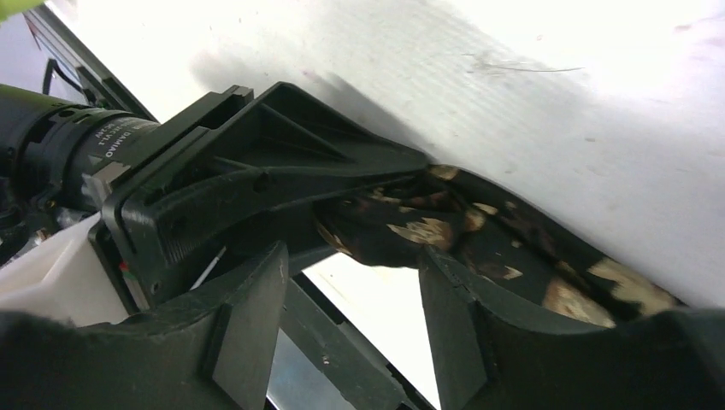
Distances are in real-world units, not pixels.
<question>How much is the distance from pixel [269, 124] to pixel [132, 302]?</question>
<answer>The straight-line distance between pixel [269, 124] and pixel [132, 302] is 0.089 metres.</answer>
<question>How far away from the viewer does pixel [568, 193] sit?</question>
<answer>The distance from the camera to pixel [568, 193] is 0.142 metres.</answer>
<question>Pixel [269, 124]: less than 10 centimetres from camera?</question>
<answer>no</answer>
